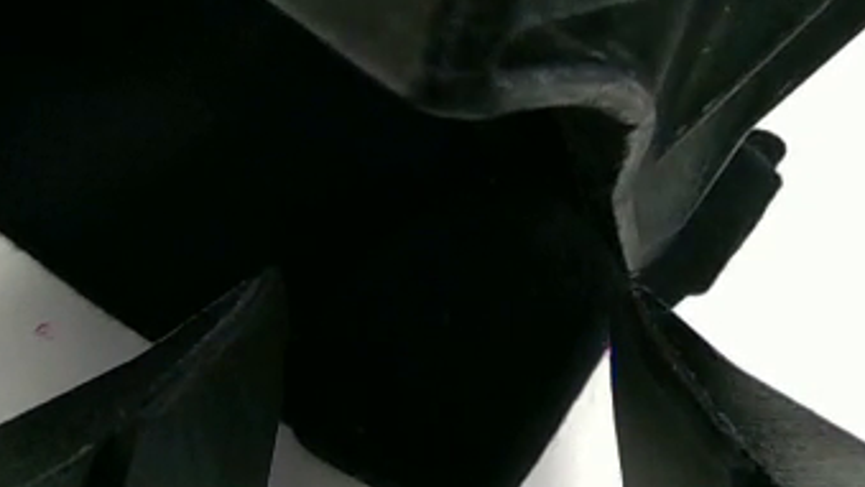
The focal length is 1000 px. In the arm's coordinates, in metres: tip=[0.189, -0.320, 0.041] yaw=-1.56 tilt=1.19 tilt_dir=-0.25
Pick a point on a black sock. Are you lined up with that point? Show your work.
Black sock: at (131, 128)
Spot straight below the gripper: (387, 314)
Offset right in the picture: about -0.042 m
Offset up in the picture: about 0.027 m
Picture right, in the arm's axes = (cos(yaw), sin(yaw)) = (cos(-1.56), sin(-1.56)) = (0.011, -1.000)
Picture up, in the arm's axes = (-sin(yaw), cos(yaw)) = (1.000, 0.011)
Move = offset right * picture right + offset up * picture up = -0.042 * (0.011, -1.000) + 0.027 * (1.000, 0.011) = (0.027, 0.042) m
Goal = tip + move = (0.189, -0.320) + (0.027, 0.042) = (0.216, -0.278) m
Distance to move = sqrt(0.027^2 + 0.042^2) = 0.050 m
Lined up (within 0.02 m)? 0.050 >= 0.02, so no
